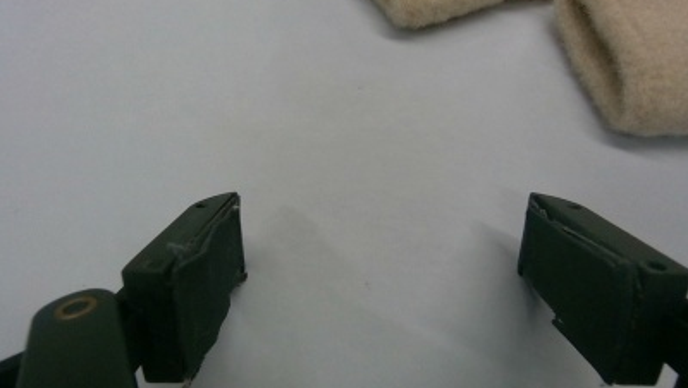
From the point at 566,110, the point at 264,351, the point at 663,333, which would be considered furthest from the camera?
the point at 566,110

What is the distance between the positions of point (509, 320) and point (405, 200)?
0.144 ft

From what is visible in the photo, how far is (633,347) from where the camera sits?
0.198 ft

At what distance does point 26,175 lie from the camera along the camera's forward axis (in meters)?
0.121

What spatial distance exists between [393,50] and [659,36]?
0.289 ft

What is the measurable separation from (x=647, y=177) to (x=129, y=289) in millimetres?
147

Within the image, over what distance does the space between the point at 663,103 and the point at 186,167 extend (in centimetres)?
15.1

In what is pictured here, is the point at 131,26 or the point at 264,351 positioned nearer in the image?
the point at 264,351

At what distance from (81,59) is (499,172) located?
161 millimetres

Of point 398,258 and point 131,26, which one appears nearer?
point 398,258

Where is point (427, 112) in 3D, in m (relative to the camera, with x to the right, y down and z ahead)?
(0.030, -0.029, 0.132)

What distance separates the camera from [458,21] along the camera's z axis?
15.6 cm

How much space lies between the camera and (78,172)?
121mm

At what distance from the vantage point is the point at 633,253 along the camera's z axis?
0.062 meters

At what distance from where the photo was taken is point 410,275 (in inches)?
4.07

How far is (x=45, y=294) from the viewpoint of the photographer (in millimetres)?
102

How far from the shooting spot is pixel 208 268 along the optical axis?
7.0cm

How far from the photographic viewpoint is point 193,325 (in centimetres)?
6.6

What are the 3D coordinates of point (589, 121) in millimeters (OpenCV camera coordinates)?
(87, -26, 130)

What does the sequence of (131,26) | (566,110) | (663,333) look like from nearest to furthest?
1. (663,333)
2. (566,110)
3. (131,26)

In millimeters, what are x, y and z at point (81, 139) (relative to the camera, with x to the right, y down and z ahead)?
(-89, -18, 127)

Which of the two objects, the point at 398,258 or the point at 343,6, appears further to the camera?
the point at 343,6

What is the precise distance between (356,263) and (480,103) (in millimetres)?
75
